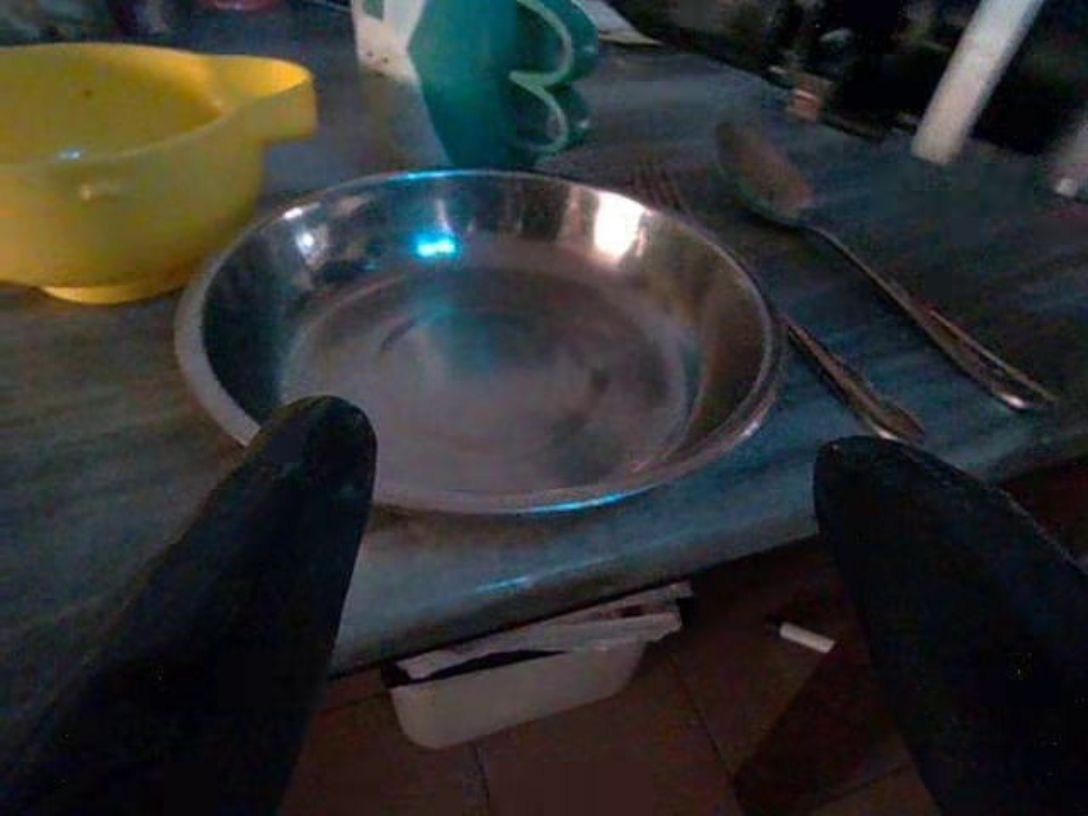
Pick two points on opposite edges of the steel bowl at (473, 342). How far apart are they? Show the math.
Real span ~ 15.6 cm
Opposite edges: (177, 342), (782, 342)
Span in pixels = 782 - 177 = 605 px
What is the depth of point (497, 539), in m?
0.16
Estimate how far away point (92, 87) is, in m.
0.24
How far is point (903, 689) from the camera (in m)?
0.08
